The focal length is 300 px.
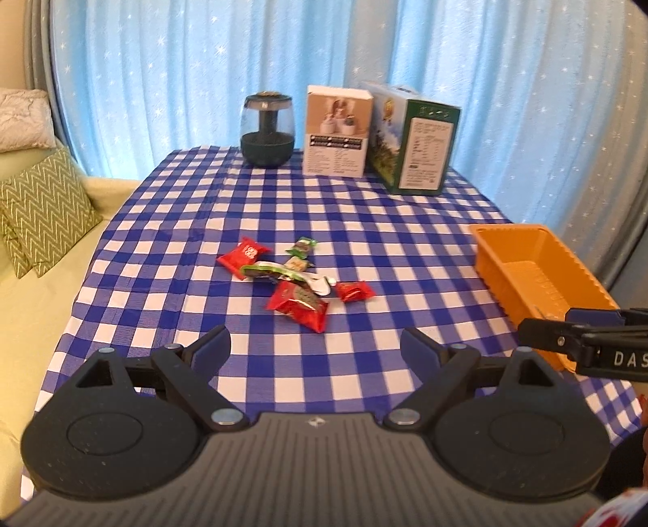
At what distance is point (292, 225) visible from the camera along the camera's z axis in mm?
485

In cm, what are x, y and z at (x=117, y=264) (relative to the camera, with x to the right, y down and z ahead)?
(-29.1, 1.1, 37.7)

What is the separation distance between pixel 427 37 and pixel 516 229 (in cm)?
61.0

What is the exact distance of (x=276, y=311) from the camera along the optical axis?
351 mm

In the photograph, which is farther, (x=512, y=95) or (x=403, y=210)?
(x=512, y=95)

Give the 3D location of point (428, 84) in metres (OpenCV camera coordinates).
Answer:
(0.317, -0.486, 0.712)

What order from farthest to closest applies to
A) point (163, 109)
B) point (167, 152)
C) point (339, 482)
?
point (167, 152)
point (163, 109)
point (339, 482)

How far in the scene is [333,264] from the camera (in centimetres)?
42.5

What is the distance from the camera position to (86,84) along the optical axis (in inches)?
32.65

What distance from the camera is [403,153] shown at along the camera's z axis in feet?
1.796

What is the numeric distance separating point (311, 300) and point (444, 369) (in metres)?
0.256

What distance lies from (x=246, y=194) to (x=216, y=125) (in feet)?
1.744

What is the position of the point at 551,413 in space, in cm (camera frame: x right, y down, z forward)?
(5.6, 3.7, 4.8)

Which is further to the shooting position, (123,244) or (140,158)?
(140,158)

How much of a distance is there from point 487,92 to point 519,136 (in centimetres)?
17.5

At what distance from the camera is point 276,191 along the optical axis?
0.574 metres

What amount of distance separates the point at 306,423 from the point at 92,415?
5.1 centimetres

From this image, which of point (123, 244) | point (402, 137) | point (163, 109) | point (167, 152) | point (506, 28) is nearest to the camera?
point (123, 244)

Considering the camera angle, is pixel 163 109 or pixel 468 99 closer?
pixel 468 99

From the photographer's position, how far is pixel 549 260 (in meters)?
0.430

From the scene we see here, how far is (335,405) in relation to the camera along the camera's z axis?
265 millimetres

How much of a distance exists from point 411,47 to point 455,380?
36.89 inches

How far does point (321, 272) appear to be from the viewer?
1.344 feet
